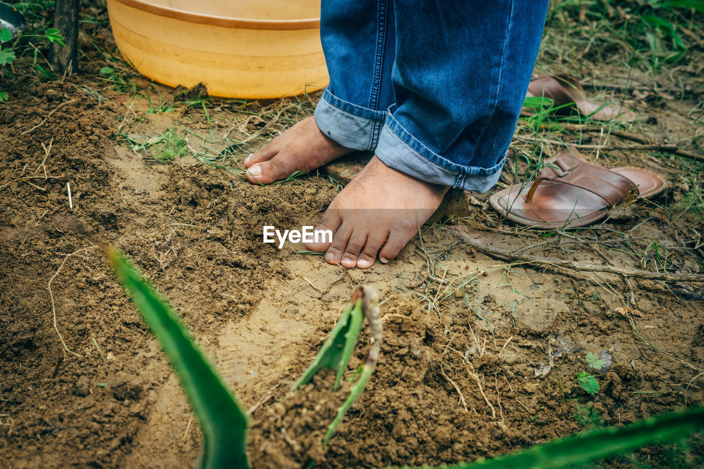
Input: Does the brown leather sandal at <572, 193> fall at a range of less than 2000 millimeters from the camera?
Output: Yes.
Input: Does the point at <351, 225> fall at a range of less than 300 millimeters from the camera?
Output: No.
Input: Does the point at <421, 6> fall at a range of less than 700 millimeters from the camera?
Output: Yes.
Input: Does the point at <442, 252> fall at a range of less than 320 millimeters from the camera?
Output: No.
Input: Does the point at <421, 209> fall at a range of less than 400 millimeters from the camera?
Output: No.
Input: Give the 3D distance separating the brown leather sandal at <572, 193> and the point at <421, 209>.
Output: Roughly 26.8 centimeters.
